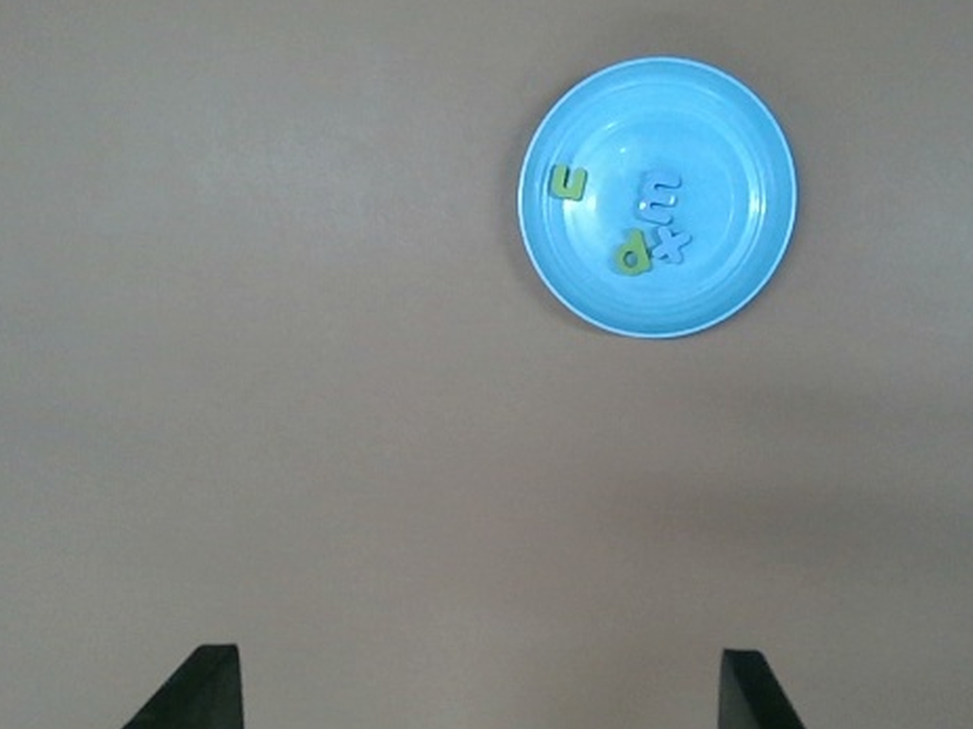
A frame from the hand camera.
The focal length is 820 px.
(1) For a two-finger grasp, how wide is the blue plate?
Options: 0.199 meters | 0.076 meters | 0.123 meters | 0.047 meters
Solution: 0.199 meters
